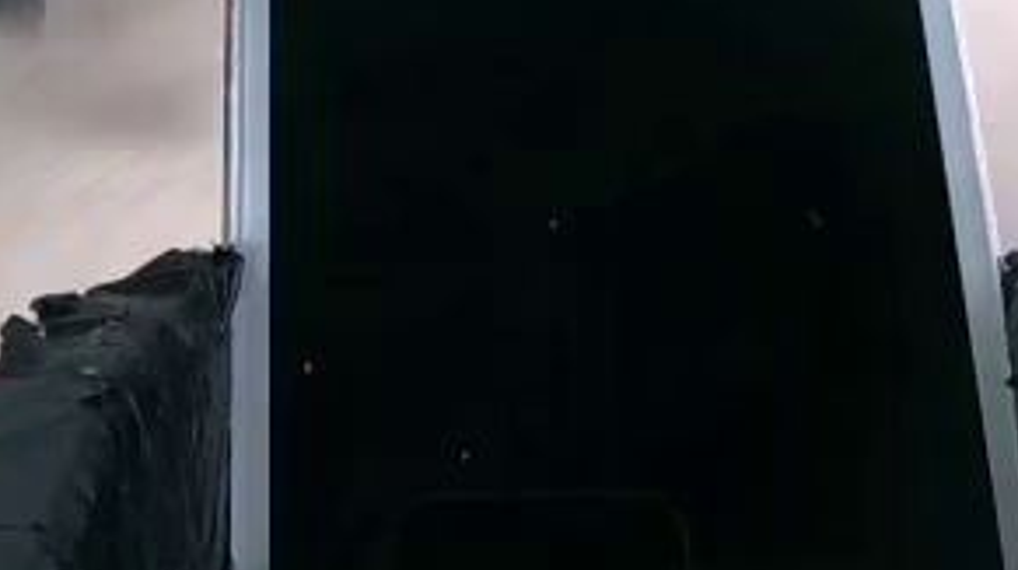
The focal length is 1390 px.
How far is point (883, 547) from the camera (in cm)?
9.3
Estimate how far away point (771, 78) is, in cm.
10.6
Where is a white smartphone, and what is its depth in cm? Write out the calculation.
Pixel: (599, 243)
Endpoints: (243, 278), (995, 278)
Span in the image = 995 - 243 = 752 px
Real span ~ 5.4 cm
Distance = focal length * real span / span in the image = 1390 * 5.4 / 752 = 10.0 cm
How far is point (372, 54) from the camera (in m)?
0.107
